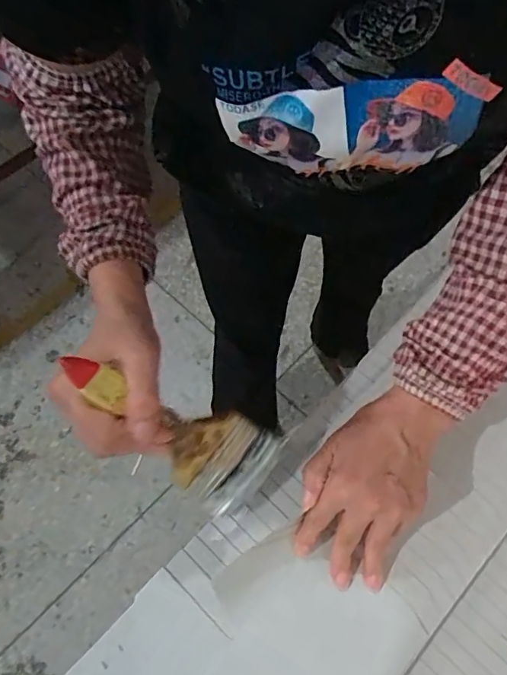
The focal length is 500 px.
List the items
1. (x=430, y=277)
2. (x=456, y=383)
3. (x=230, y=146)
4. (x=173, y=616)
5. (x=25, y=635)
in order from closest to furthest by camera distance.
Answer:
(x=456, y=383)
(x=173, y=616)
(x=230, y=146)
(x=25, y=635)
(x=430, y=277)

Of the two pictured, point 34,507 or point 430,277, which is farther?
point 430,277

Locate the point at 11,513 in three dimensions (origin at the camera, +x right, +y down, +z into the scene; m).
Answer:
(-0.562, 0.408, 1.166)

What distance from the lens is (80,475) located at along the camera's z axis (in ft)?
3.96

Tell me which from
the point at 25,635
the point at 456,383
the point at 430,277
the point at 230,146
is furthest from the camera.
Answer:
the point at 430,277

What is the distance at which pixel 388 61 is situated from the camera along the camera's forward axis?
0.791 feet

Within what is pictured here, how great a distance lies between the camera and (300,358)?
130.5 cm

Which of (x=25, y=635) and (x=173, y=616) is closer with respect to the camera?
(x=173, y=616)

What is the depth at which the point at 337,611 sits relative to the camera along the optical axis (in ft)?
1.33

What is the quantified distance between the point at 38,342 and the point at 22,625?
0.67 meters

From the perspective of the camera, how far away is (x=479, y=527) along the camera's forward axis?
1.414 ft

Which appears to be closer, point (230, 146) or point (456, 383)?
point (456, 383)

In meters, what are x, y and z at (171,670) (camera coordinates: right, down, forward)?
(-0.063, 0.255, 0.385)

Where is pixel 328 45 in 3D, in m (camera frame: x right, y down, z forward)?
(0.036, -0.140, 0.242)

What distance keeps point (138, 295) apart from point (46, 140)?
143 millimetres

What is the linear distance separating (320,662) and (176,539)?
79.2 cm

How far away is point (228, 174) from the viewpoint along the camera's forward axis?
22.68 inches

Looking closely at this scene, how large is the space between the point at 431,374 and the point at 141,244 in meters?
0.24

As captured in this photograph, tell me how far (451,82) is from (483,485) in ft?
1.12

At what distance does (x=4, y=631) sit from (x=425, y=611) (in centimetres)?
102.2

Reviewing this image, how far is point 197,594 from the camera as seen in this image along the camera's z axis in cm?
40.4

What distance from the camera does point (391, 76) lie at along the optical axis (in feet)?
0.81

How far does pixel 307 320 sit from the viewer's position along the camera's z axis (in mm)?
1337
